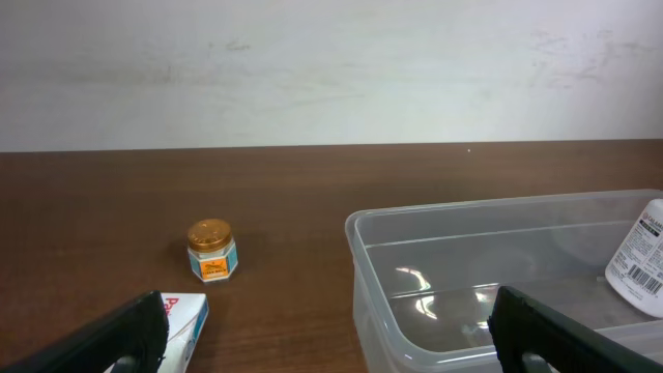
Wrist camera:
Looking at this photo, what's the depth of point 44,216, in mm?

404

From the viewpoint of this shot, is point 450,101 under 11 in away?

No

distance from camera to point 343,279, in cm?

33.6

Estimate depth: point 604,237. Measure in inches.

13.0

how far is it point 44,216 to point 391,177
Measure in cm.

46.2

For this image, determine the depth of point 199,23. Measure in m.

0.508

